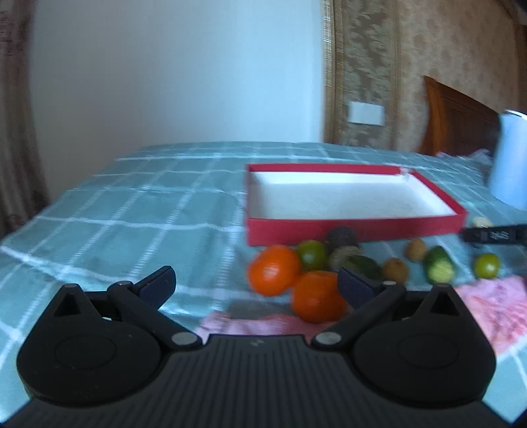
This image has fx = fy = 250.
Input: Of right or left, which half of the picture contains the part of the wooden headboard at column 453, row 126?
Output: right
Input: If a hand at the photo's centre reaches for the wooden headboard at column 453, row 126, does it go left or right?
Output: right
